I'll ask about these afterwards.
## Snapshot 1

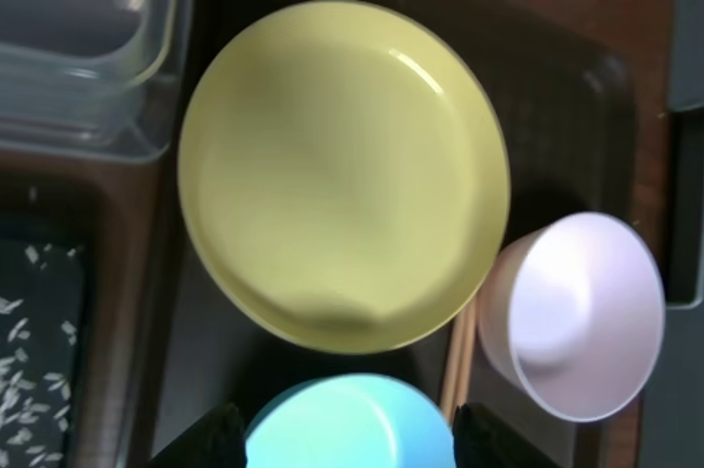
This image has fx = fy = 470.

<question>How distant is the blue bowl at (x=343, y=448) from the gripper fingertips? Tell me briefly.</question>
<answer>Something like 17.9 centimetres.</answer>
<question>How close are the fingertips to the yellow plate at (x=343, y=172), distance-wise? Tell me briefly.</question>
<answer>The yellow plate at (x=343, y=172) is 18.9 centimetres away.</answer>
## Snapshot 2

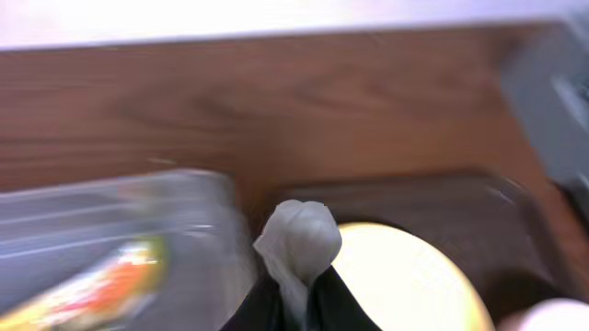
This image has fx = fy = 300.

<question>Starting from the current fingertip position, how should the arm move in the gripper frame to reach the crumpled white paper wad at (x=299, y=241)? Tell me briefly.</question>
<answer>0.2 centimetres right, 2.2 centimetres up and 1.1 centimetres back.</answer>
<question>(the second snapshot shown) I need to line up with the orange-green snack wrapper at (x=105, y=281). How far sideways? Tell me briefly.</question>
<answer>My estimate is 15.9 centimetres left.</answer>
